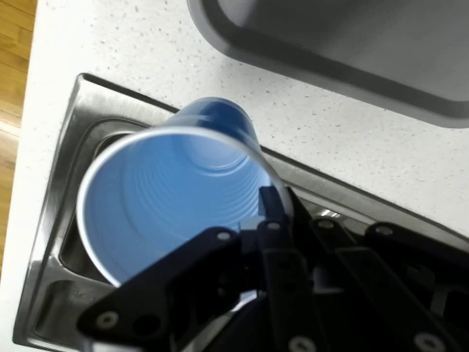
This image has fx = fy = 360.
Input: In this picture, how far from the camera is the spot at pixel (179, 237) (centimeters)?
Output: 19.7 cm.
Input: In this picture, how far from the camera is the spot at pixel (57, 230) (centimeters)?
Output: 44.9 cm.
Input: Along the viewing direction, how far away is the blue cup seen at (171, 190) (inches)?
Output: 8.4 in.
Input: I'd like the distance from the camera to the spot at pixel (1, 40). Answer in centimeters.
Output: 121.5 cm.
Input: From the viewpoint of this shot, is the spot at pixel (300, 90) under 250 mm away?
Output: No.
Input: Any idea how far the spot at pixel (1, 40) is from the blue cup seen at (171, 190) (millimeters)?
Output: 1360 mm.
